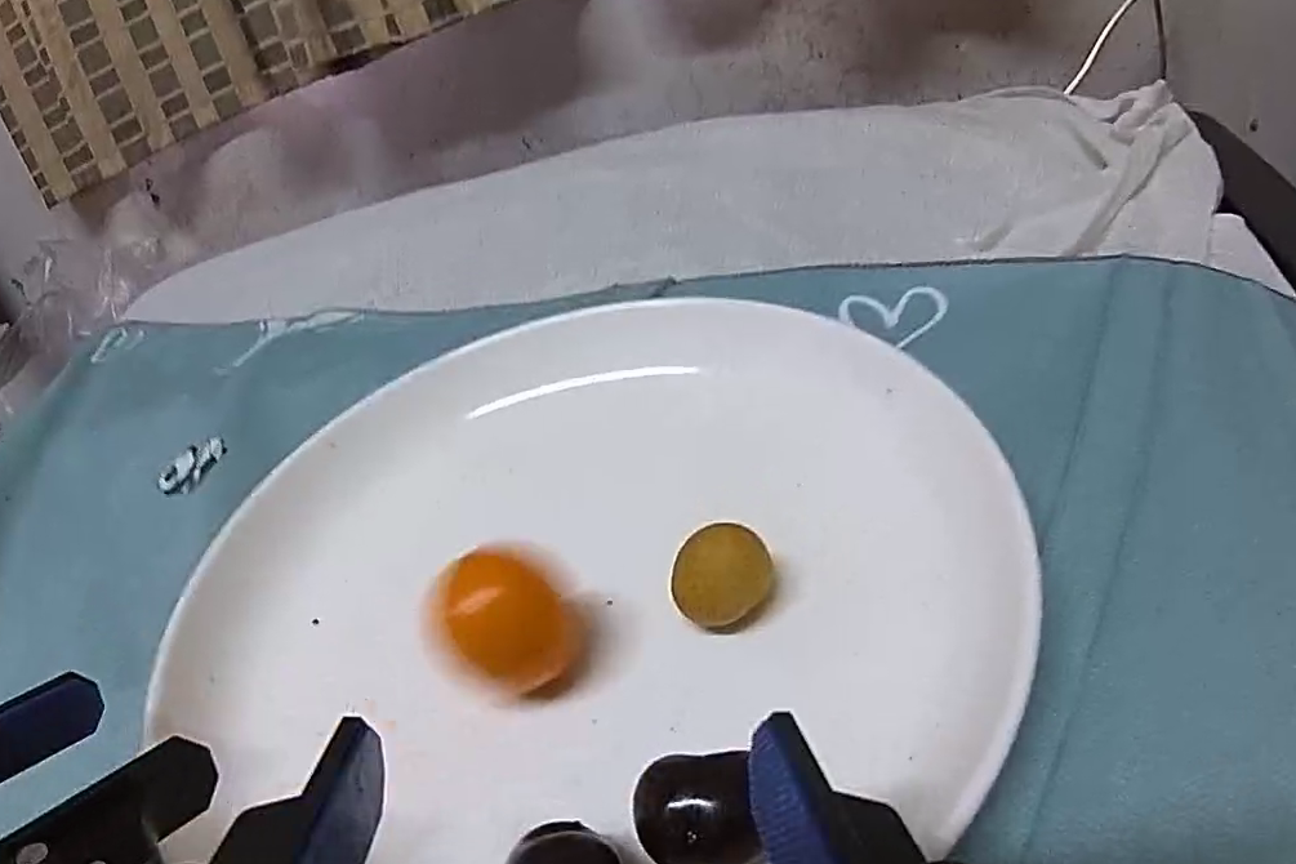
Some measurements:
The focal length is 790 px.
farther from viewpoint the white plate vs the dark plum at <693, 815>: The white plate
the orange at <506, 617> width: 30 millimetres
